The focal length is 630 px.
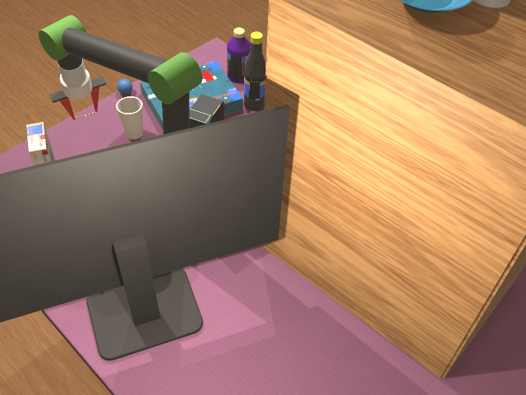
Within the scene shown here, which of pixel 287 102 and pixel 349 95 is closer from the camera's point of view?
pixel 349 95

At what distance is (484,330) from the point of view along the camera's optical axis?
134.2 centimetres

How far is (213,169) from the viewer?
3.532 feet

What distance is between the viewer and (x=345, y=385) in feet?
4.114

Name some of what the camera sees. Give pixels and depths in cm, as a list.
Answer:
- monitor [140, 225]: 111.6 cm

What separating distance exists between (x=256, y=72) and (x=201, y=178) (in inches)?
25.42

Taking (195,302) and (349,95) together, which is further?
(195,302)

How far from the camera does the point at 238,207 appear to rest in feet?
3.883

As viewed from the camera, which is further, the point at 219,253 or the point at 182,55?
the point at 219,253

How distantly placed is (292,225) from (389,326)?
285mm

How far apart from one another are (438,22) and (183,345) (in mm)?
795

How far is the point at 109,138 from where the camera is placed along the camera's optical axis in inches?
65.68

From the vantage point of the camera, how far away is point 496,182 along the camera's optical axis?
87.4cm

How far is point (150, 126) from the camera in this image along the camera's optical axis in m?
1.703

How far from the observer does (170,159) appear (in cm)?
101.8

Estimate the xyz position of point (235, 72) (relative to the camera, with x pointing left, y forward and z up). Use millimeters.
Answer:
(79, 1799, 356)

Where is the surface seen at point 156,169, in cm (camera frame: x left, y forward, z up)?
(17.3, 102.5, 4.5)

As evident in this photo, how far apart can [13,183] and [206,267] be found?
572mm
